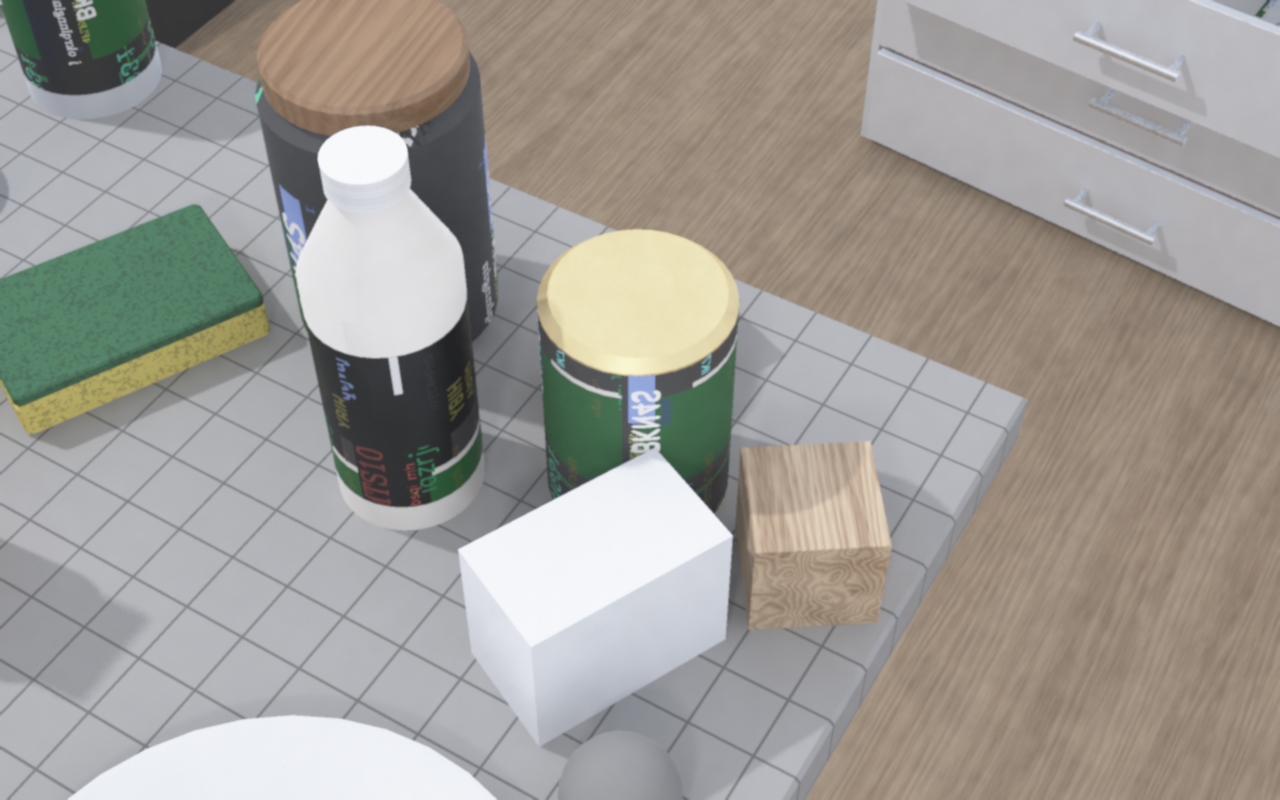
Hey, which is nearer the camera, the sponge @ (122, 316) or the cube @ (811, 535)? The cube.
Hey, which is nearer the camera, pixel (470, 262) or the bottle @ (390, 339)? The bottle @ (390, 339).
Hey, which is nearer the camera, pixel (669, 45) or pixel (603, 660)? Pixel (603, 660).
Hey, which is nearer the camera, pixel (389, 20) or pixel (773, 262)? Pixel (389, 20).
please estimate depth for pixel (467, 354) About 64.9 cm.
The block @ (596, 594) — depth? About 59.3 cm.
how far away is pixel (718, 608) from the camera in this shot About 64.0 cm.
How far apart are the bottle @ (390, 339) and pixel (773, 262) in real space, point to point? About 146.1 cm.
